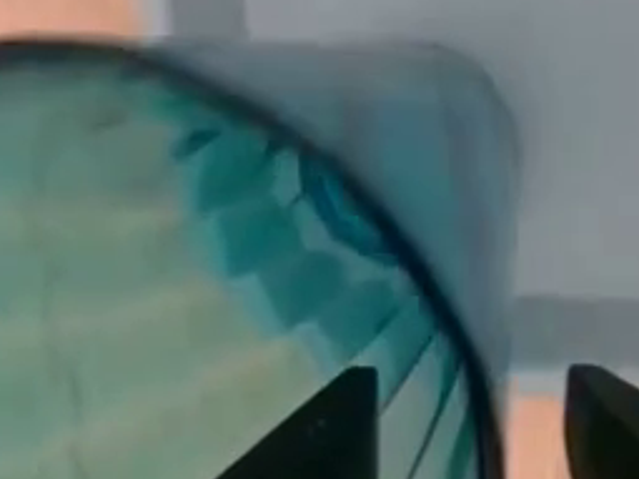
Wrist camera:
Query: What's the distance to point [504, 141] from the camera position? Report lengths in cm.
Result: 22.1 cm
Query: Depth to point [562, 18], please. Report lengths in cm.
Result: 21.4 cm
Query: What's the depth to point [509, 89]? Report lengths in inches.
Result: 8.8 in
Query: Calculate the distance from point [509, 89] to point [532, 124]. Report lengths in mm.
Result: 12 mm
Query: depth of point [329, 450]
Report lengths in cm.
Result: 7.9 cm
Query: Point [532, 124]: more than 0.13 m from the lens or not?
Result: Yes
